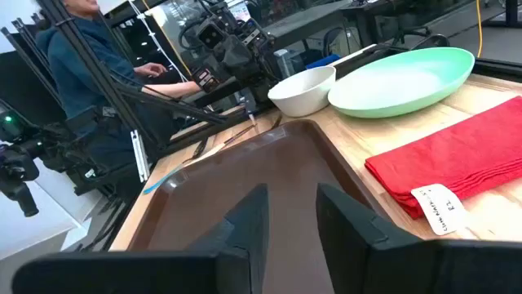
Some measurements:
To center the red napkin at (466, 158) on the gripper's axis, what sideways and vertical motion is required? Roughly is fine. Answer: right by 219 millimeters, down by 61 millimeters
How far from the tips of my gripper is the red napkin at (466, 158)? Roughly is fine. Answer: approx. 291 millimeters
